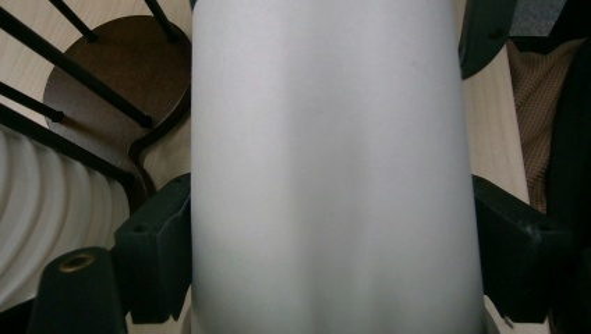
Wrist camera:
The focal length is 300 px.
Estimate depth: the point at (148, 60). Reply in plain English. 20.6cm from the camera.
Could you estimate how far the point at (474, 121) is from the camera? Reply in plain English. I'd estimate 17.0cm.
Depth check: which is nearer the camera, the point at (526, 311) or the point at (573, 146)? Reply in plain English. The point at (526, 311), by the look of it.
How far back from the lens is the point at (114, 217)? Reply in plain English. Looks like 15.5cm.
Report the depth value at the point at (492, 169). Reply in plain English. Approximately 16.0cm.
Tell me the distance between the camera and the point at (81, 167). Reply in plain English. Its depth is about 14.3cm.
